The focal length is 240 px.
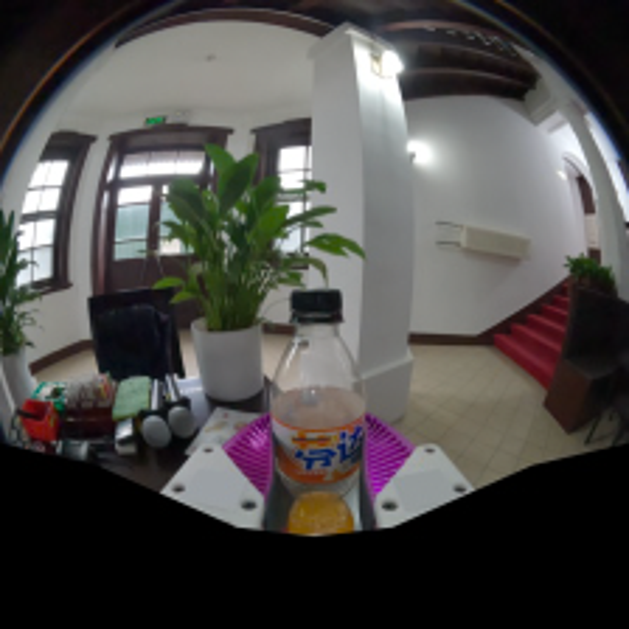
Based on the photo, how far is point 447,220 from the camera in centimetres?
262.1

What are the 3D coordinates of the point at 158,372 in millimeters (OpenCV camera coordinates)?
(-610, 228, 788)

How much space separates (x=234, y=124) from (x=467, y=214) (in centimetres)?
359.3

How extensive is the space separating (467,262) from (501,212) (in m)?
0.932

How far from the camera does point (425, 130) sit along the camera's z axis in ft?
7.871

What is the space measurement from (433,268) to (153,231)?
3.900 metres

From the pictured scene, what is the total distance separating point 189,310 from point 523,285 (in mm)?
4808

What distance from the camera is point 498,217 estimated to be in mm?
2351

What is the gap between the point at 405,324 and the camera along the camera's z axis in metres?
1.397

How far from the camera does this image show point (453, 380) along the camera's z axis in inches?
75.66

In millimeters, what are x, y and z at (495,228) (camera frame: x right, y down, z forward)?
(2343, -1100, 2403)

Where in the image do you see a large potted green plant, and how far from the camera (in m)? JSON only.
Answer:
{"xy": [237, 259], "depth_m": 0.502}

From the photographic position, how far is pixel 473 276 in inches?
104.37

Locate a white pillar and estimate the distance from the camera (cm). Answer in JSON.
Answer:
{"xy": [360, 183], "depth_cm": 108.7}

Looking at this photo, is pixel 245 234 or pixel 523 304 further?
pixel 523 304

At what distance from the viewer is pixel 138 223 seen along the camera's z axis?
266.6 cm

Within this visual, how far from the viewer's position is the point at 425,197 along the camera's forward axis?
2656mm

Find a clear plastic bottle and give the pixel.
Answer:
[318,408]

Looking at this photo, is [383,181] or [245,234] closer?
[245,234]

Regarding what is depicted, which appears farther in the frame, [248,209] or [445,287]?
[445,287]
